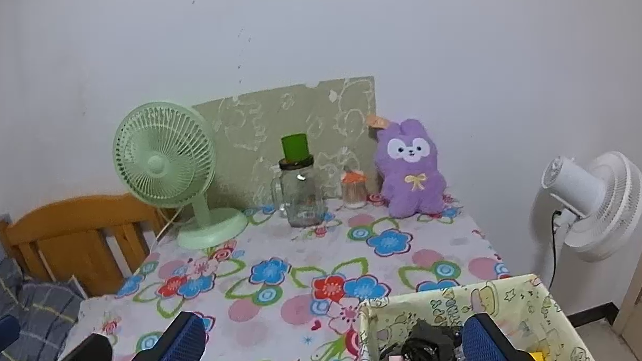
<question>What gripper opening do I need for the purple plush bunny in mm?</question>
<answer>117</answer>
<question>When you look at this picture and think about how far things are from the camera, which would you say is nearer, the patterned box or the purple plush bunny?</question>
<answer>patterned box</answer>
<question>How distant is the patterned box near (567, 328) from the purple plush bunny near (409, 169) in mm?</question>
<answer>464</answer>
